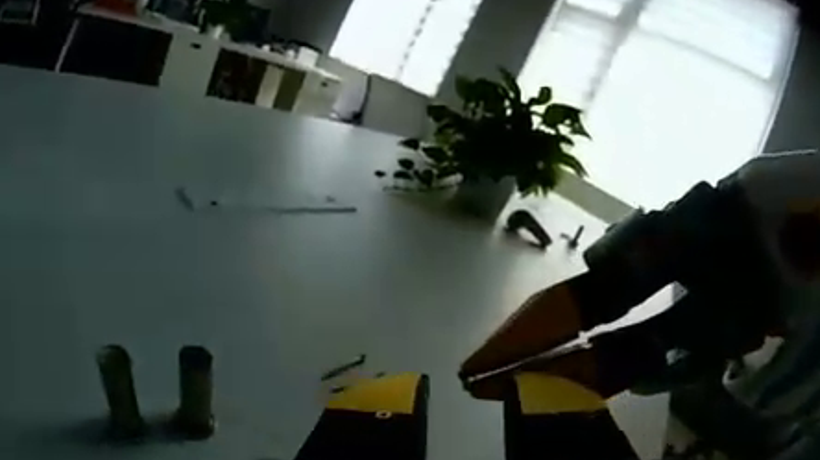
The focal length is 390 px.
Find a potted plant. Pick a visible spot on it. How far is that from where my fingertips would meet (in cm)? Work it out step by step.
Where the fingertips would meet: at (470, 384), depth ≈ 11.6 cm
Potted plant: at (508, 143), depth ≈ 92.6 cm
Forward = object depth - fingertip depth = 92.6 - 11.6 = 81.0 cm
Right of the fingertips ≈ 11.5 cm
Down from the fingertips ≈ -19.7 cm
Distance = sqrt(forward^2 + right^2 + down^2) = sqrt(81.0^2 + 11.5^2 + (-19.7)^2) = 84.2 cm
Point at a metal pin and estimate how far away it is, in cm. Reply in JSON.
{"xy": [196, 364], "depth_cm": 15.6}
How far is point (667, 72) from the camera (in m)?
2.236
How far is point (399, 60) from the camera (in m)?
3.545
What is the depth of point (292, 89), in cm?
301.2
